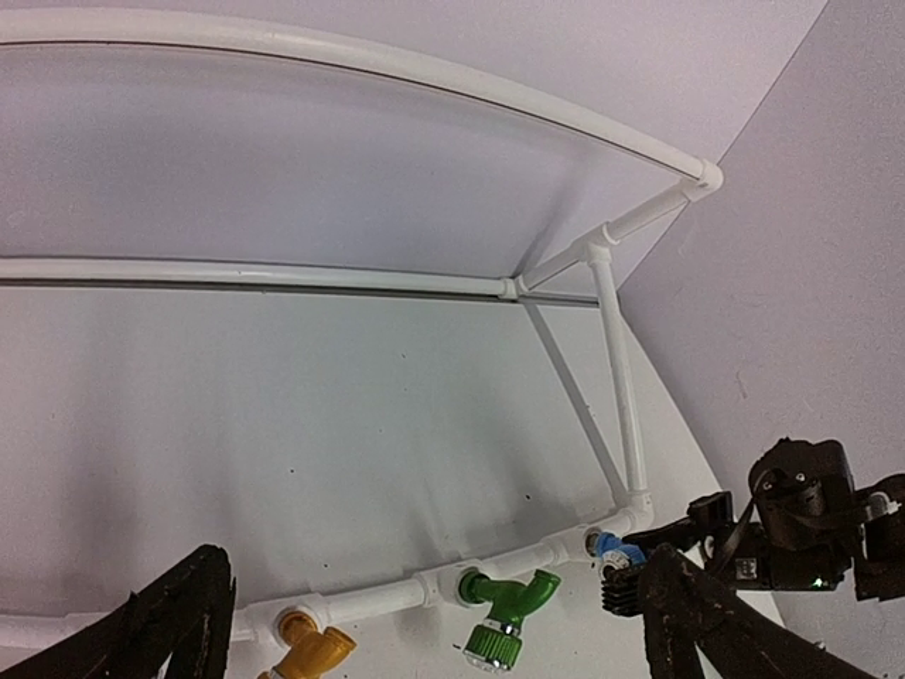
### What planar move lines the claw up with the pipe at (x=202, y=24), no forward motion?
A: right: 13.5 centimetres, then down: 15.2 centimetres
B: left: 13.5 centimetres, then up: 15.2 centimetres
C: left: 13.5 centimetres, then down: 15.2 centimetres
D: right: 13.5 centimetres, then up: 15.2 centimetres
B

### Please give the three-axis offset from the jaws to the green plastic faucet.
A: right: 3.8 centimetres, then up: 23.3 centimetres, then forward: 10.3 centimetres
B: left: 3.8 centimetres, then up: 23.3 centimetres, then forward: 10.3 centimetres
C: right: 3.8 centimetres, then down: 23.3 centimetres, then forward: 10.3 centimetres
D: left: 3.8 centimetres, then down: 23.3 centimetres, then forward: 10.3 centimetres
C

### So how far away from us is the pipe at (x=202, y=24) in this picture?
A: 21.1 centimetres
B: 10.8 centimetres
C: 5.5 centimetres
D: 2.8 centimetres
A

